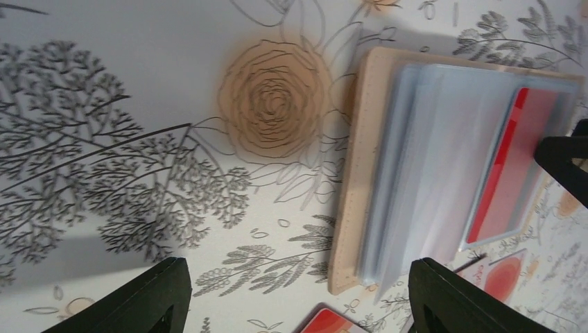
If a hook dragged the red card near [516, 173] horizontally until it reached the nearer side edge of the picture, would it move left or right?
right
If the red card near [516, 173] were shoved to the right across the picture, would it head toward the middle or the edge?
the edge
